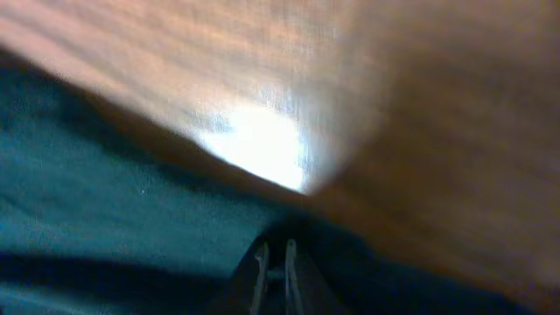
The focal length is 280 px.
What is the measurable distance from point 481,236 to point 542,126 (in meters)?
0.03

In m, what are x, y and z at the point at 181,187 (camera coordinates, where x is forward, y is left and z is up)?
(0.102, 0.034, -0.011)

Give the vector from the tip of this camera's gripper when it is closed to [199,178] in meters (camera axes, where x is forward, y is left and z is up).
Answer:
(0.004, 0.027, 0.027)

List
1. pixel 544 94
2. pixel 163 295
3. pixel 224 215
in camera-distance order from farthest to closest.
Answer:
pixel 163 295 > pixel 224 215 > pixel 544 94

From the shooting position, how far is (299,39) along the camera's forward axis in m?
0.08

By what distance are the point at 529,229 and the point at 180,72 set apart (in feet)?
0.36

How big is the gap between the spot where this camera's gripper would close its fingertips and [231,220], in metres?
0.02

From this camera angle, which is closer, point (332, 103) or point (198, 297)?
point (332, 103)

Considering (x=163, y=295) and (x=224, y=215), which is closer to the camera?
(x=224, y=215)

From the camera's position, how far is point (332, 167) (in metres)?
0.09

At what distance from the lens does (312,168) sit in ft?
0.29

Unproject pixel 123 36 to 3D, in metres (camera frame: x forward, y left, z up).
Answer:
(0.096, 0.053, 0.041)

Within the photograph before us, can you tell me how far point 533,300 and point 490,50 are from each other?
6.9 cm

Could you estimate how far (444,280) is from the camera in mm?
83

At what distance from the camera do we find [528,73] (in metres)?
0.07

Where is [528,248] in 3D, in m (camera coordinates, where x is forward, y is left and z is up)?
(0.076, -0.067, -0.025)

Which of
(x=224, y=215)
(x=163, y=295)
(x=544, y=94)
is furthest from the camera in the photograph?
(x=163, y=295)

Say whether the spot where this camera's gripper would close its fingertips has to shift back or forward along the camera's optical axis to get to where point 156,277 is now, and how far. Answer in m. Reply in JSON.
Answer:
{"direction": "forward", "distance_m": 0.025}

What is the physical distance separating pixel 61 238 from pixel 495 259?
168 mm

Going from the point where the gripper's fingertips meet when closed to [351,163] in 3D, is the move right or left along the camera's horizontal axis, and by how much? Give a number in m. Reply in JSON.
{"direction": "right", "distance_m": 0.022}

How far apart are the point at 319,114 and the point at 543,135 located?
0.180 feet

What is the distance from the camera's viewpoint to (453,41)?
0.07m

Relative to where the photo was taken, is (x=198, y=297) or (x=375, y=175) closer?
(x=375, y=175)

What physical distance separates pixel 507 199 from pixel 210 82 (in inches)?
3.58

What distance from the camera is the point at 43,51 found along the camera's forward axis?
0.11 metres

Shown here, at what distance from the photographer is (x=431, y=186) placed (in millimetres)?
79

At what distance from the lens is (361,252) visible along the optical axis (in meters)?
0.09
